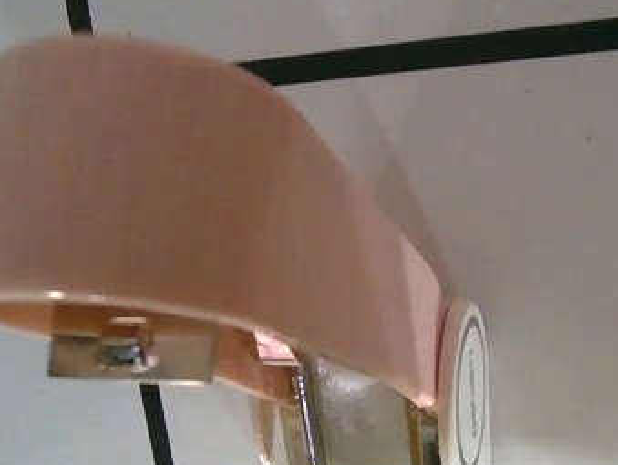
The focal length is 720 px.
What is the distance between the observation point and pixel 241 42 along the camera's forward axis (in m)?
0.111

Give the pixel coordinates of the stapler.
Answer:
[194, 203]

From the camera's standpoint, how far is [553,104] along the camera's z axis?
3.76 inches

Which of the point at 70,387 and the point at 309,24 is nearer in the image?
the point at 309,24

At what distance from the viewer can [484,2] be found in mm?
97

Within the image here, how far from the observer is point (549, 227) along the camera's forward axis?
98mm

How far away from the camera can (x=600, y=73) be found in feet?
0.304

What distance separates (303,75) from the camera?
0.354 feet

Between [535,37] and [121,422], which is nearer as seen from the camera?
[535,37]

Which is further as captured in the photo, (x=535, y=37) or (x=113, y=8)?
(x=113, y=8)

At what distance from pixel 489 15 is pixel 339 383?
0.052 metres

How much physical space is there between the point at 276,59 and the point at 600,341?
62 mm

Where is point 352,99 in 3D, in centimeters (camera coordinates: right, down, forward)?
(0.7, -1.9, 10.6)

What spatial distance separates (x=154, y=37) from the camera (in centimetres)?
11.6

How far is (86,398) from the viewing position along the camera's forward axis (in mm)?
134

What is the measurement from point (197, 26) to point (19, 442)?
3.41 inches

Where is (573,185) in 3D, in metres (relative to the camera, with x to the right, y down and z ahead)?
(0.036, -0.007, 0.096)

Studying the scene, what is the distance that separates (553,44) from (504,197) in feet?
0.069
